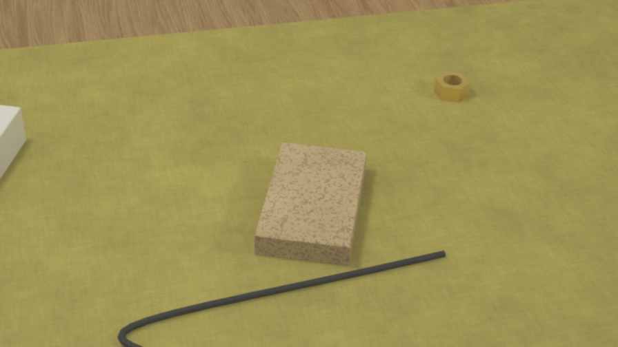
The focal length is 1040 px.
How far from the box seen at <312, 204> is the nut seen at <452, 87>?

About 10.1 inches, straight-line.

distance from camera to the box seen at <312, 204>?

The box seen at <312, 204> sits about 36.0 inches away.

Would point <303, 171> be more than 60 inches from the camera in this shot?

Nope

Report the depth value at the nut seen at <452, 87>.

It's 42.8 inches away.

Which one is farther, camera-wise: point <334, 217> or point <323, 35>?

Point <323, 35> is farther.

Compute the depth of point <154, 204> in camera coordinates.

37.1 inches or so.

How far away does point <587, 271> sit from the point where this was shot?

It's about 35.0 inches away.

